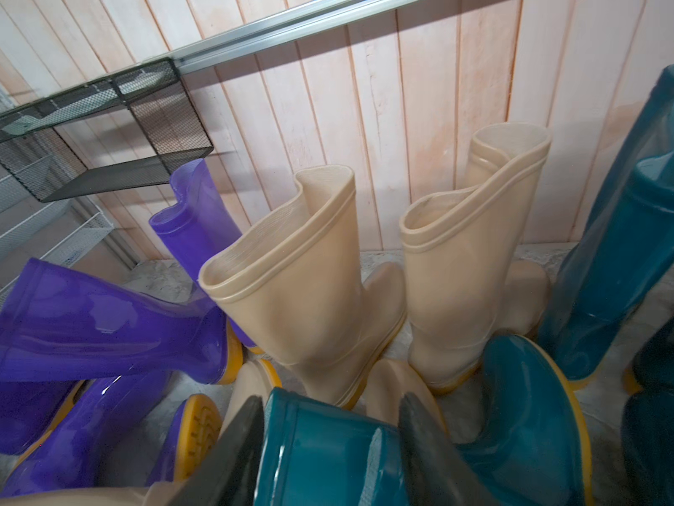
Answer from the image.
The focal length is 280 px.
Suppose the corner teal boot @ (x=659, y=434) gets nudged to the left in the picture; would it end up more centred?
Yes
Which way does the purple boot @ (x=76, y=327) slide in the picture if it's pulled toward the dark teal boot @ (x=665, y=178), left or right?
Right
To set a cup down as far from the dark teal boot @ (x=665, y=178) as possible, which side of the image should it go on, left or right?
Left
Passing an item from the spot of the corner teal boot @ (x=659, y=434) to the spot of the purple boot @ (x=76, y=327), which image direction does it move: left or right?
Left
